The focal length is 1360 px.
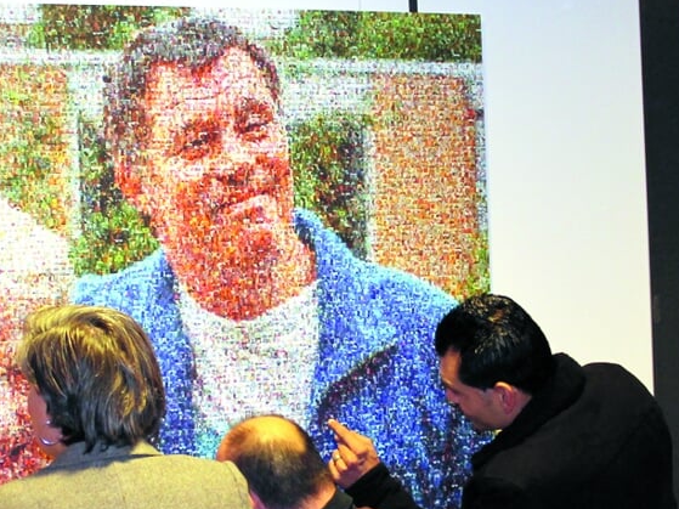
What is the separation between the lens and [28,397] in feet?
7.22

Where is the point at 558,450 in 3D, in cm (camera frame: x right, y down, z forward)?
(41, 36, 254)

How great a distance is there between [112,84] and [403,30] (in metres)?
0.67

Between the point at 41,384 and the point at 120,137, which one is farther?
the point at 120,137

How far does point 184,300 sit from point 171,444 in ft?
0.96

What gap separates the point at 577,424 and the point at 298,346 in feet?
2.00

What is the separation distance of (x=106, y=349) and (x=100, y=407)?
0.32 ft

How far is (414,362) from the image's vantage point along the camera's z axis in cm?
297

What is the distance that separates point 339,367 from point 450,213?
0.43 meters

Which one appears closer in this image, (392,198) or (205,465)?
(205,465)

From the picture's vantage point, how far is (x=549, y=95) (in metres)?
3.21

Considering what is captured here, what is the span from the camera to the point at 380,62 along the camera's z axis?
116 inches

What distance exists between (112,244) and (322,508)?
807 mm

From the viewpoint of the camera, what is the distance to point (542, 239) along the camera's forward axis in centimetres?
318

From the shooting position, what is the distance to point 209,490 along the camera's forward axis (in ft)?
6.76

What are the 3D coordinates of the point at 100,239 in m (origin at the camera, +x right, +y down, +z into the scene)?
(-0.47, -0.03, 2.67)

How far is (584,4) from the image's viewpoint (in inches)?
129

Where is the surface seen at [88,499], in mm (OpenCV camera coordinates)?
(-371, 362, 1973)

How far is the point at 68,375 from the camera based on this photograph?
205 cm

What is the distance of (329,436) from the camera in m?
2.87
